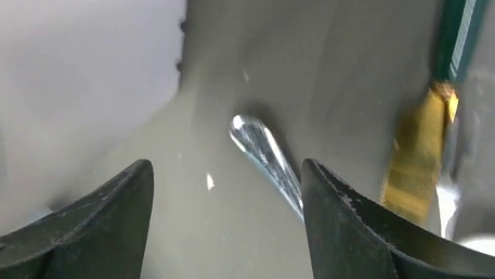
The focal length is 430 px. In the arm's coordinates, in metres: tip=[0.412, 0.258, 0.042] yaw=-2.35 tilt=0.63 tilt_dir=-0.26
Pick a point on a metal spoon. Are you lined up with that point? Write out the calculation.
Metal spoon: pixel (250, 134)
Spot straight below the gripper: (245, 144)
Offset right in the picture: about 0.002 m
Offset up in the picture: about 0.005 m
Picture right, in the arm's axes = (cos(yaw), sin(yaw)) = (cos(-2.35), sin(-2.35)) = (-0.703, -0.711)
Picture up, in the arm's axes = (-sin(yaw), cos(yaw)) = (0.711, -0.703)
Move = offset right * picture right + offset up * picture up = 0.002 * (-0.703, -0.711) + 0.005 * (0.711, -0.703) = (0.002, -0.005) m
Target = tip + move = (0.412, 0.258) + (0.002, -0.005) = (0.414, 0.253) m
Length of the move = sqrt(0.002^2 + (-0.005)^2) = 0.005 m
Lined up (within 0.02 m)? 0.005 < 0.02, so yes
